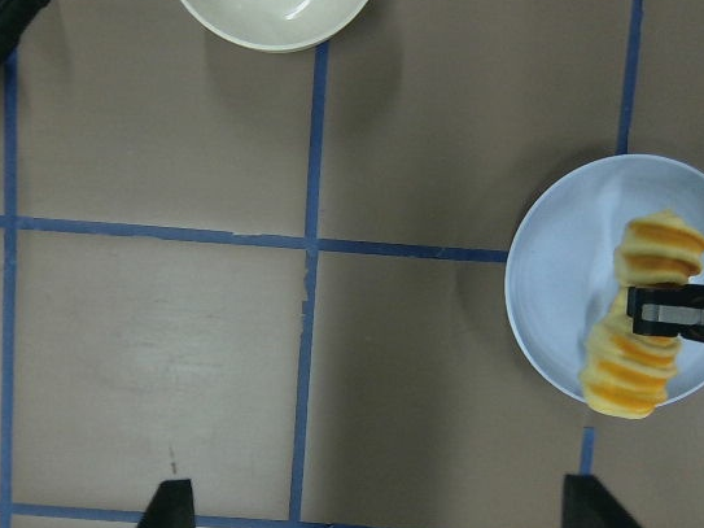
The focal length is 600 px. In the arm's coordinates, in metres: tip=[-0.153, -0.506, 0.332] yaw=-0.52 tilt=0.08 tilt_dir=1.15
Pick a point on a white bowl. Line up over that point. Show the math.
White bowl: at (274, 5)
Where the gripper would land: (349, 329)
Gap right in the image ≈ -0.052 m
Gap up in the image ≈ 0.249 m
Image right, in the arm's axes = (cos(yaw), sin(yaw)) = (cos(-0.52), sin(-0.52)) = (0.868, -0.497)
Image up, in the arm's axes = (-sin(yaw), cos(yaw)) = (0.497, 0.868)
Move = gap right * image right + gap up * image up = -0.052 * (0.868, -0.497) + 0.249 * (0.497, 0.868) = (0.079, 0.242) m
New position = tip + move = (-0.153, -0.506) + (0.079, 0.242) = (-0.074, -0.264) m
Length of the move = sqrt(0.079^2 + 0.242^2) = 0.255 m
Lined up already (within 0.02 m)? 0.255 >= 0.02, so no
